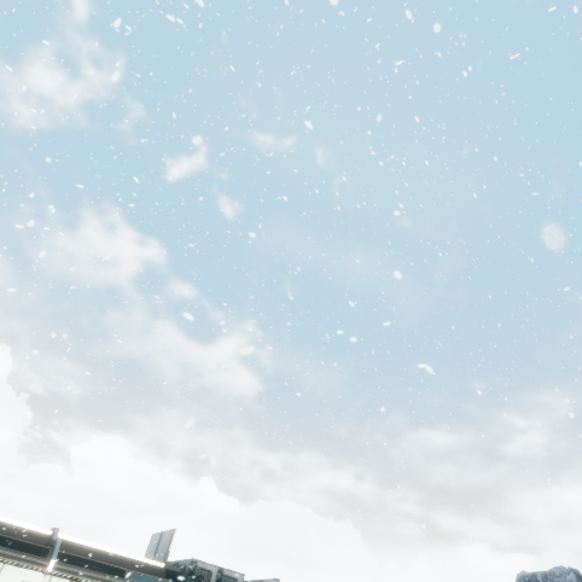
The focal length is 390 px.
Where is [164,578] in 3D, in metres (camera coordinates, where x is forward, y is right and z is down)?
(18.85, -6.34, 14.83)

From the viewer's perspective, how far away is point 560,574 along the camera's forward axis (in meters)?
28.3

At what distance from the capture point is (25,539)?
57.1ft

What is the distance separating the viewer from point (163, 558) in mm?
23410

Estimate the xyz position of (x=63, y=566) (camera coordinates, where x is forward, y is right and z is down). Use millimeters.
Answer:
(16371, -9828, 12158)

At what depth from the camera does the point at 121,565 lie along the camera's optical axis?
19001 mm

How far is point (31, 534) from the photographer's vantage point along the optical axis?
58.8 feet

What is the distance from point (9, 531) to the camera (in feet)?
56.8

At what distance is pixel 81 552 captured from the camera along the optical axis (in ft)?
60.4

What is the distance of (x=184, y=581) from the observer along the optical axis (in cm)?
2021

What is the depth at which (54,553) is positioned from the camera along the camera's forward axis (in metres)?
16.4

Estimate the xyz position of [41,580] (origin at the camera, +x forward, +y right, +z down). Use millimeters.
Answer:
(15335, -10093, 11931)
